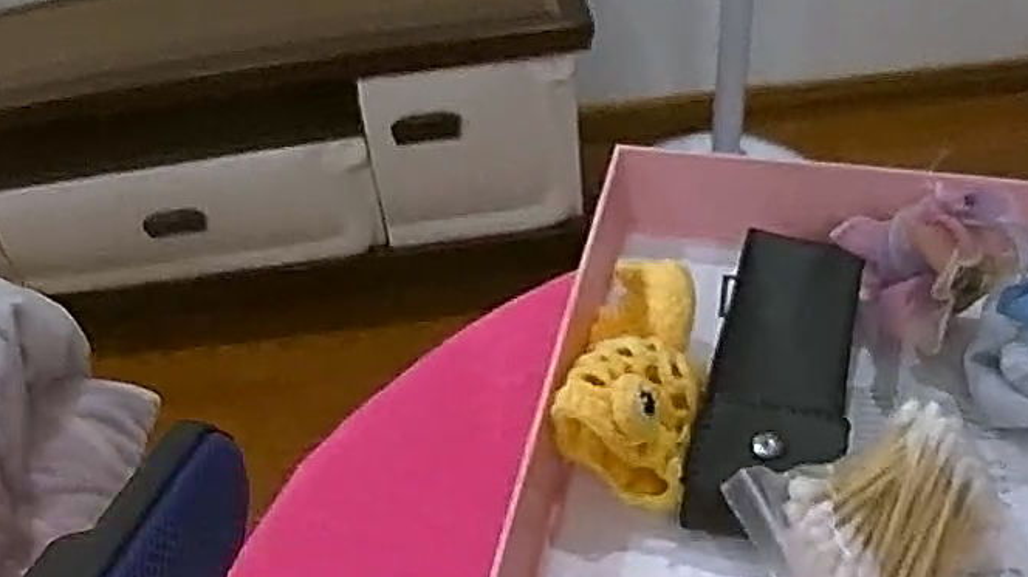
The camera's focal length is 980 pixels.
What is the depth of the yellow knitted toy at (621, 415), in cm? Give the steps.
True size ≈ 5.8 cm
Endpoints: (608, 485), (637, 336)
Size in pixels = √((637 − 608)² + (485 − 336)²) = 152 px
Distance from the camera = focal length × true size ÷ size in pixels = 980 × 5.8 ÷ 152 = 37.4 cm
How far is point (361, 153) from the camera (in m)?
1.329
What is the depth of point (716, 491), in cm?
34.2
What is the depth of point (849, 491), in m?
0.315
